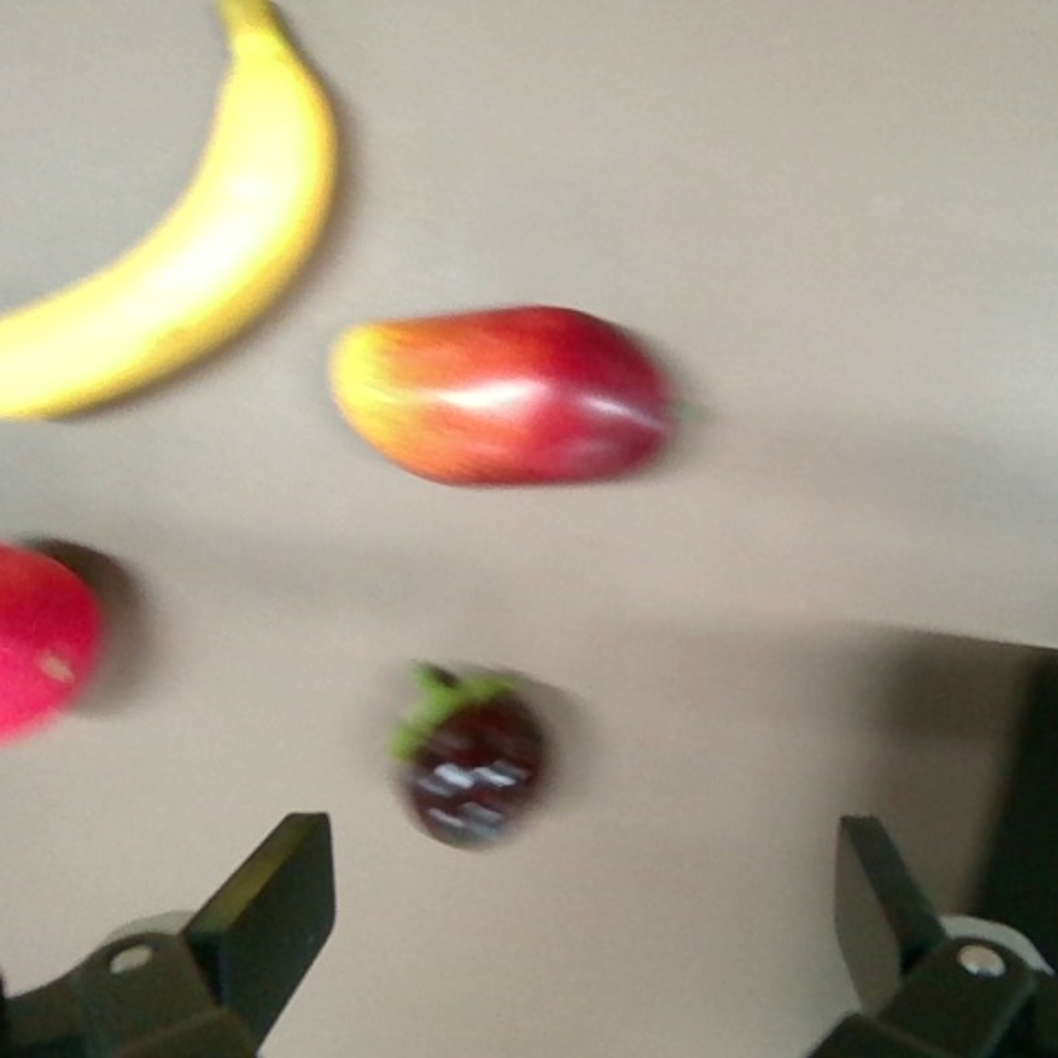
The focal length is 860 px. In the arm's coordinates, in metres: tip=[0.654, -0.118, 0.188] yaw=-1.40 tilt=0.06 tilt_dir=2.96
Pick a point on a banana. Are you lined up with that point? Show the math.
Banana: at (212, 265)
Spot straight below the gripper: (621, 623)
Gap right in the picture ≈ -0.139 m
Gap up in the picture ≈ 0.142 m
Picture right, in the arm's axes = (cos(yaw), sin(yaw)) = (cos(-1.40), sin(-1.40)) = (0.170, -0.985)
Picture up, in the arm's axes = (-sin(yaw), cos(yaw)) = (0.985, 0.170)
Move = gap right × picture right + gap up × picture up = -0.139 × (0.170, -0.985) + 0.142 × (0.985, 0.170) = (0.116, 0.161) m
Goal = tip + move = (0.654, -0.118) + (0.116, 0.161) = (0.770, 0.043) m
Length of the move = √(0.116² + 0.161²) = 0.198 m
Lined up (within 0.02 m)? 0.198 ≥ 0.02, so no
